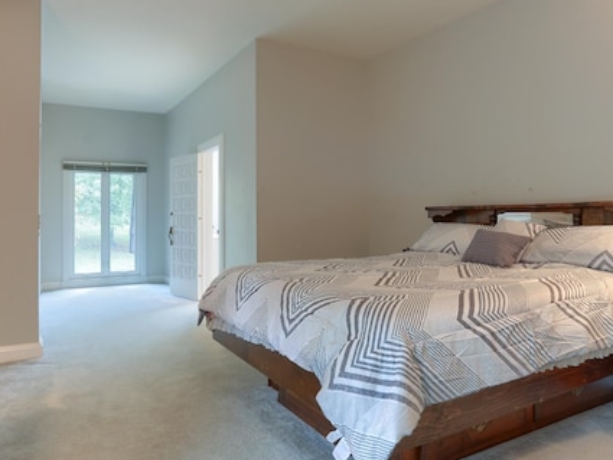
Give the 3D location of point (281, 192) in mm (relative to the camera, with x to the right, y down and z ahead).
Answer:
(-240, -365, 4290)

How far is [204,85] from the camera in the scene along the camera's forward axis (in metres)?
5.51

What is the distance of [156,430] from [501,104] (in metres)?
3.24

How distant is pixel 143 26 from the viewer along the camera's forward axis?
3905mm

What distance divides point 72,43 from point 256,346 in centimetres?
378

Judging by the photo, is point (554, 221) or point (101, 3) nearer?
point (554, 221)

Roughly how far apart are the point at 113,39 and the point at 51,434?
3.56 metres

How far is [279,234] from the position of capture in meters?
4.28

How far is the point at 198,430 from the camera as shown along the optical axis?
2.11 meters

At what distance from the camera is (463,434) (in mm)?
1842

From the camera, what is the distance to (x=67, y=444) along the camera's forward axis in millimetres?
1962

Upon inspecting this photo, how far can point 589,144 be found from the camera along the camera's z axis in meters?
2.89

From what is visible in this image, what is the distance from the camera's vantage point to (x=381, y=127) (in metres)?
4.64

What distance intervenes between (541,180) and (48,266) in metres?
6.49

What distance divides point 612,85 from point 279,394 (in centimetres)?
277

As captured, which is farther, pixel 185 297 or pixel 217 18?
pixel 185 297

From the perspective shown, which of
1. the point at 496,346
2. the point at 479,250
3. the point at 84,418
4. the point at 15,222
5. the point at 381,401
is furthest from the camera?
the point at 15,222

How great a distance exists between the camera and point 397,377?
134 centimetres

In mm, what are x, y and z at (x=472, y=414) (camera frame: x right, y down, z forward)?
(615, 686, 1634)

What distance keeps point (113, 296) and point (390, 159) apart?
160 inches

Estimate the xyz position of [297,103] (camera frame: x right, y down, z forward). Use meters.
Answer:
(-0.09, -1.26, 4.38)

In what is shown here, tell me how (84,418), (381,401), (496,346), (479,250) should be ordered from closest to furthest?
(381,401)
(496,346)
(84,418)
(479,250)

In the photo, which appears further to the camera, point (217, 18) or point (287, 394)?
point (217, 18)
